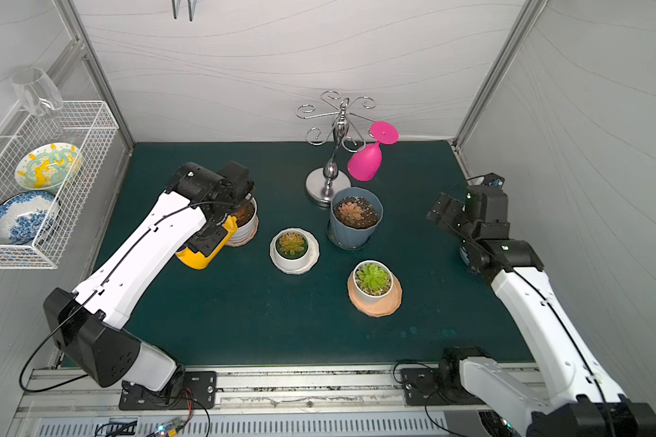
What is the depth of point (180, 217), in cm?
47.4
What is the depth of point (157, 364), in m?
0.595
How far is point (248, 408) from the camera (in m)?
0.734
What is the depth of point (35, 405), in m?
0.735
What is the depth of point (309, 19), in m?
0.926
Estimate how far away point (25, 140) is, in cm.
72.0
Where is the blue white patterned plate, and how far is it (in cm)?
(17, 220), 63.8 cm
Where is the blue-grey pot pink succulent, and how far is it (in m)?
(355, 212), 0.930 m
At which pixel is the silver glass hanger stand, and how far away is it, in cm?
(319, 186), 110.0 cm
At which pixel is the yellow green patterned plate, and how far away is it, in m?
(50, 166), 0.724 m
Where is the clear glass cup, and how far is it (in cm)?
(29, 83), 64.7 cm
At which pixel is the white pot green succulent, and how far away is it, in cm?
(372, 283), 80.5 cm
